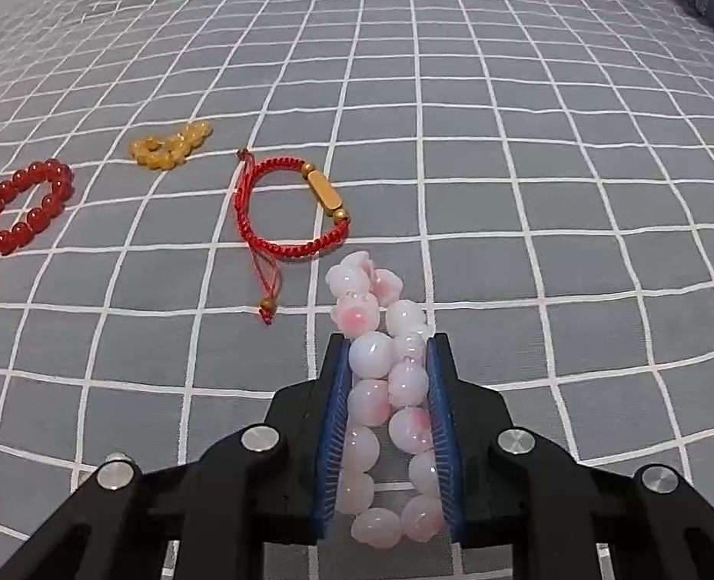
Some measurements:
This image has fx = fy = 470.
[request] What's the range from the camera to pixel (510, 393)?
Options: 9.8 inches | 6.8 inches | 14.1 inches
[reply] 6.8 inches
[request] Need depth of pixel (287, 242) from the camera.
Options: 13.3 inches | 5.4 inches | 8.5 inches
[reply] 8.5 inches
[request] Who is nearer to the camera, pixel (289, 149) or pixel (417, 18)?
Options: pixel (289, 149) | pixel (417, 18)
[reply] pixel (289, 149)
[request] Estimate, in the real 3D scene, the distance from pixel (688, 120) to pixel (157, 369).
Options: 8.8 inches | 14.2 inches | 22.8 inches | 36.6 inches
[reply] 14.2 inches
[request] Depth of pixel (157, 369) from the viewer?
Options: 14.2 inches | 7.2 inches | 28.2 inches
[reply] 7.2 inches
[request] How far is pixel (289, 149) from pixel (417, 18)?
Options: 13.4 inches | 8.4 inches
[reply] 8.4 inches
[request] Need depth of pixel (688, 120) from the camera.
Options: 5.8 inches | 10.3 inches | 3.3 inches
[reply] 10.3 inches
